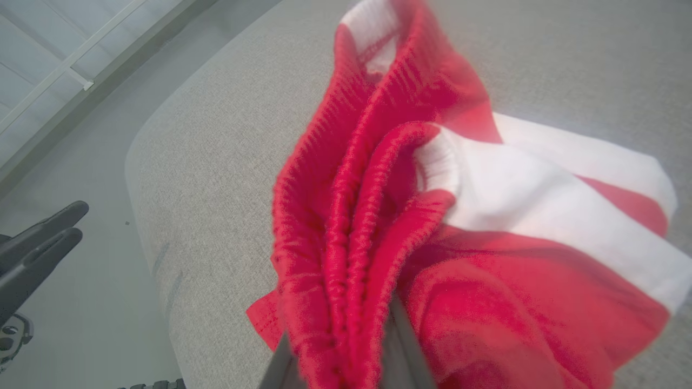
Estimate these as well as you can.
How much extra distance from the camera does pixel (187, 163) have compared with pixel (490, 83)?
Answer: 0.095 m
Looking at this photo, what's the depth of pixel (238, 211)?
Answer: 0.230 m
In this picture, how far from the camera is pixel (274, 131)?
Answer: 0.263 m
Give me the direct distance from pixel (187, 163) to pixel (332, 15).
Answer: 0.271 m
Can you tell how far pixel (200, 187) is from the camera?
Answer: 0.267 m
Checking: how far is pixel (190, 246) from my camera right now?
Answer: 0.236 m
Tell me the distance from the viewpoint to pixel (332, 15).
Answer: 0.360 m
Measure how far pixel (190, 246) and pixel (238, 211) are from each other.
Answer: 0.056 m
